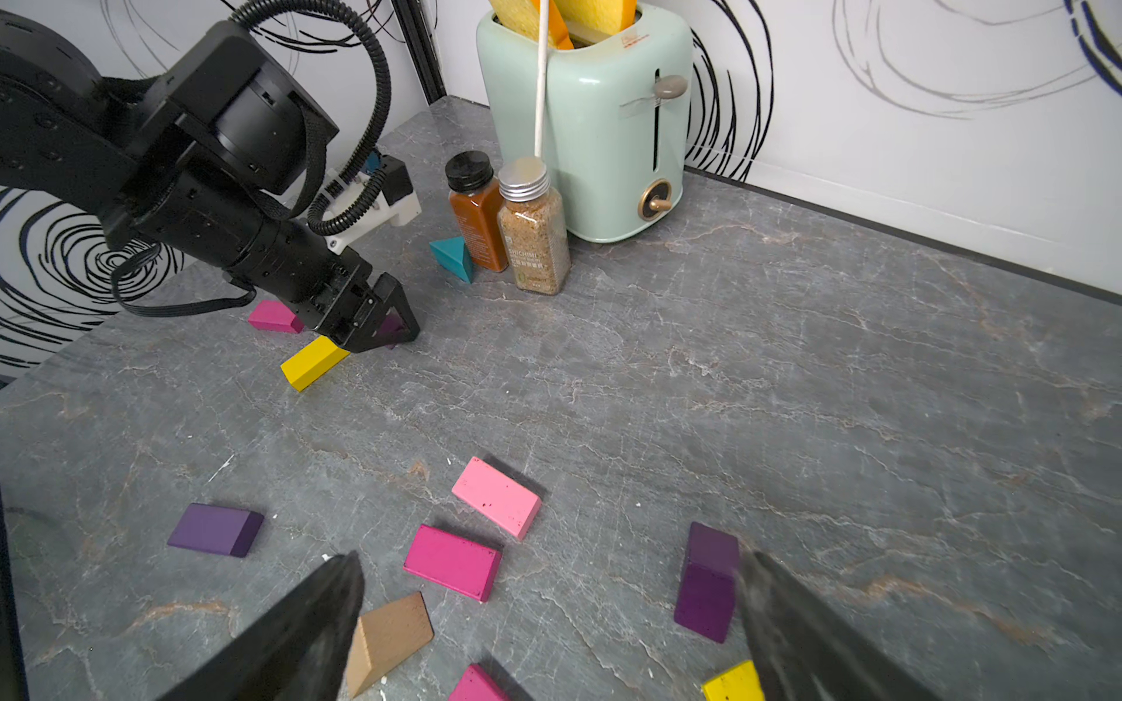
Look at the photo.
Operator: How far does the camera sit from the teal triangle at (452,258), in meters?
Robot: 0.410m.
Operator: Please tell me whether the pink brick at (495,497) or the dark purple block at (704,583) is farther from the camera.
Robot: The pink brick.
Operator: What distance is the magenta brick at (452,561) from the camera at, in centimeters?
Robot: 26.2cm.
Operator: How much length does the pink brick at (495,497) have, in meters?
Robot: 0.063m.
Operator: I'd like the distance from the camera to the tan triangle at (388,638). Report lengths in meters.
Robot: 0.238m.
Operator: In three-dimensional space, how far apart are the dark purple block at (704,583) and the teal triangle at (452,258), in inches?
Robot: 13.4in.
